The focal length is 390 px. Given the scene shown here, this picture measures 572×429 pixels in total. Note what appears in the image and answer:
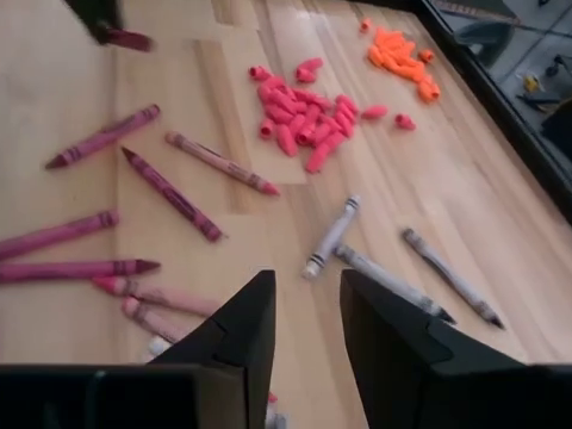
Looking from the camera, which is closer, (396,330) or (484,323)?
(396,330)

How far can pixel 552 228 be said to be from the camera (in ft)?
1.148

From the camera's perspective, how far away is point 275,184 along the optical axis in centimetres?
28.3

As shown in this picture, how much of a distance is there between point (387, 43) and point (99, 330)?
0.420 metres

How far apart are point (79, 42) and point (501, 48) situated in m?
0.497

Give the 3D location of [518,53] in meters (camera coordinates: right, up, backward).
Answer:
(1.642, 1.138, -2.741)

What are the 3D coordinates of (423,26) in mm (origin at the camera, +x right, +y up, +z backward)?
(185, 252, -521)

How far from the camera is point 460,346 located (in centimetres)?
6.4

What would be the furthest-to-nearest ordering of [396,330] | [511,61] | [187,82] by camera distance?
[511,61]
[187,82]
[396,330]

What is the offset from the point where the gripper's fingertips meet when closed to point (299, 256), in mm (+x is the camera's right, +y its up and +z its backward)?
(1, -9, -143)

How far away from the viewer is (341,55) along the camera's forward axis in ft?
1.375

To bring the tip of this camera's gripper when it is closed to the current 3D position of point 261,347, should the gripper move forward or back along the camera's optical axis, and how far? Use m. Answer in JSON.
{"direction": "back", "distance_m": 0.038}

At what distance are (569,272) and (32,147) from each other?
0.414 metres

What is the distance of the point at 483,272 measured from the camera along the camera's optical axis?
0.960 feet

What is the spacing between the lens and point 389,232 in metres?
0.288

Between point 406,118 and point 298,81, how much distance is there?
0.109m

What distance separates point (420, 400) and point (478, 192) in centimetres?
32.8

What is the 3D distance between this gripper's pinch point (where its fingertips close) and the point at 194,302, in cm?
12.1

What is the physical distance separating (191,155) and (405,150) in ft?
0.634

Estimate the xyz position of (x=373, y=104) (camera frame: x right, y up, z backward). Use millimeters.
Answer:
(86, 108, -381)

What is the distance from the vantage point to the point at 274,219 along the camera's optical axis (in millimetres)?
264

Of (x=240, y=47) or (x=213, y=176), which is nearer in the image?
(x=213, y=176)

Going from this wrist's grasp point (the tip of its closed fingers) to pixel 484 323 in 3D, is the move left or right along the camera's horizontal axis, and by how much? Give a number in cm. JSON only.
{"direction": "right", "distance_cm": 12.8}

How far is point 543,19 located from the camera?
3.258 metres

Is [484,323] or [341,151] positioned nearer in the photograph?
[484,323]

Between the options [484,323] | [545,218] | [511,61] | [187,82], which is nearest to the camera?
[484,323]

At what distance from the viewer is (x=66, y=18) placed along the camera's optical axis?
32.5 cm
